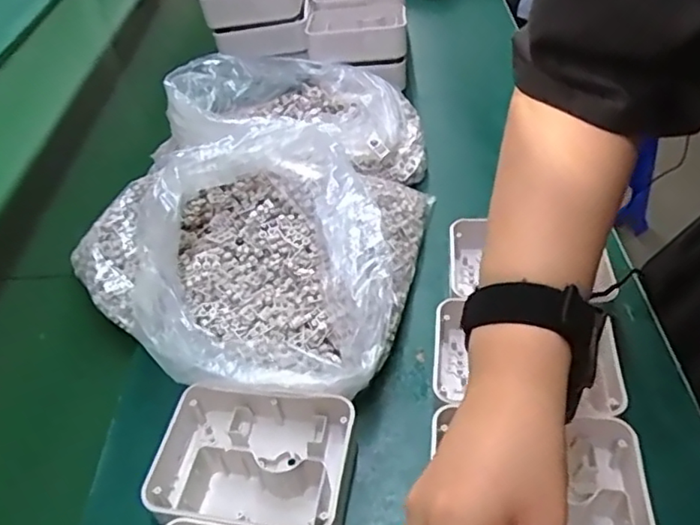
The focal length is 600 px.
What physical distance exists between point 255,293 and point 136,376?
12.1 cm

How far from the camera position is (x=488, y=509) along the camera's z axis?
0.24 metres

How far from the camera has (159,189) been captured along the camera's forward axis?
48.5cm

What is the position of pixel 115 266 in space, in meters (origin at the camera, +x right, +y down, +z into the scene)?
(-0.210, 0.004, 0.528)

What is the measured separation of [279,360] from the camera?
465 mm

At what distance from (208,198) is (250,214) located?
0.04 meters

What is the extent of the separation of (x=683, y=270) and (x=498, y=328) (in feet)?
0.83

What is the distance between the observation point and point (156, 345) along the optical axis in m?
0.42

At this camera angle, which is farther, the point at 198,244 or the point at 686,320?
the point at 198,244

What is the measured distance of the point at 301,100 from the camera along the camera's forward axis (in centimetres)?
75.0

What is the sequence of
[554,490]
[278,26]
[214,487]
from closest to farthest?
[554,490] < [214,487] < [278,26]

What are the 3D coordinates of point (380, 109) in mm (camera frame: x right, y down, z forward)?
(32, -162, 640)

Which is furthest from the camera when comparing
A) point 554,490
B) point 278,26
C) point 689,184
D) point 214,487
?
point 278,26

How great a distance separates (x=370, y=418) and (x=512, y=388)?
0.677 ft

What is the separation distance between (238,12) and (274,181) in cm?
29.8

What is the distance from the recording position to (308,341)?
1.558 ft

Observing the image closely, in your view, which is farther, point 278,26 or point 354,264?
point 278,26

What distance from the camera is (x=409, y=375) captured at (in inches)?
18.88

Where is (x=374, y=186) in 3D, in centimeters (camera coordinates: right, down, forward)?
(2.3, -7.3, 57.4)

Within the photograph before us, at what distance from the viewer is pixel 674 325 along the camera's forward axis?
46.5 centimetres

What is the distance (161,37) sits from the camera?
3.481 feet

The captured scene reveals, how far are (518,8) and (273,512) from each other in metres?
1.05
